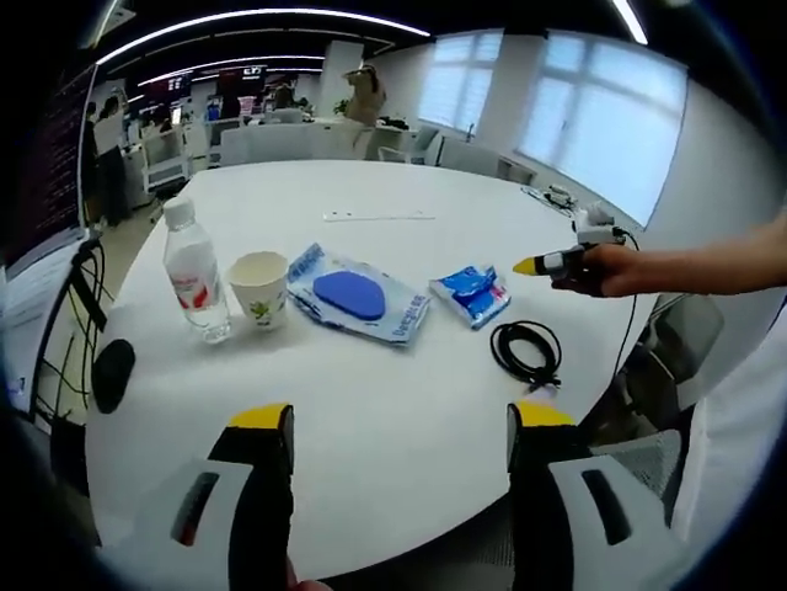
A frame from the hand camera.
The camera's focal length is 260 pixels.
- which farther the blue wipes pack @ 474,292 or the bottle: The blue wipes pack
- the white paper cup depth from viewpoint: 27 centimetres
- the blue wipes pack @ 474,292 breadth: 10 centimetres
